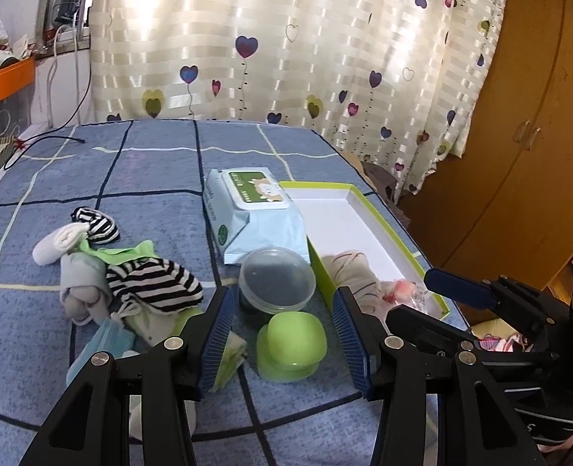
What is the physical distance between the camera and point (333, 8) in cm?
50.1

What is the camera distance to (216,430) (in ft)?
0.532

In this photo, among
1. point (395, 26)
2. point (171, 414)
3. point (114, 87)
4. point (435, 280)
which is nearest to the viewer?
point (171, 414)

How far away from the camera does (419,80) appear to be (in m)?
0.713

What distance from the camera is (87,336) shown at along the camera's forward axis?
0.179 metres

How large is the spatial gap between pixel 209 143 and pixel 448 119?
0.872 meters

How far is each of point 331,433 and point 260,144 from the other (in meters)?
0.547

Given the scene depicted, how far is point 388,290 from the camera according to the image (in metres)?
0.299

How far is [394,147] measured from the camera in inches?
37.53

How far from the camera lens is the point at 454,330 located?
0.338 ft

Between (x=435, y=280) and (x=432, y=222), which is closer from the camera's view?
(x=435, y=280)

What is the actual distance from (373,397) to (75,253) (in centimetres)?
27.0

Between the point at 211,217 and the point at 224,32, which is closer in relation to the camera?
the point at 211,217

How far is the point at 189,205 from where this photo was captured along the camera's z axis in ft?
1.136

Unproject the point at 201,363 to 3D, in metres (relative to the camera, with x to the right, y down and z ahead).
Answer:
(-0.027, 0.042, 0.072)

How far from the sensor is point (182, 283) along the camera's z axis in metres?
0.209

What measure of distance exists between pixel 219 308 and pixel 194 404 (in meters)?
0.142

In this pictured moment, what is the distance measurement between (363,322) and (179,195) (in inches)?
13.27

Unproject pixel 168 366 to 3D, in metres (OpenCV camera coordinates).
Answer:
(-0.035, 0.040, 0.064)

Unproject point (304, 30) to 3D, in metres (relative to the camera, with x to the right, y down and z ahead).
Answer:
(0.052, -0.541, 0.535)

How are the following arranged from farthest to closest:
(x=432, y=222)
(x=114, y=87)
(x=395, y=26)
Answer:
(x=432, y=222)
(x=395, y=26)
(x=114, y=87)

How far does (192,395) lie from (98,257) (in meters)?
0.218

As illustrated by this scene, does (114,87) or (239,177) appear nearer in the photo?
(239,177)
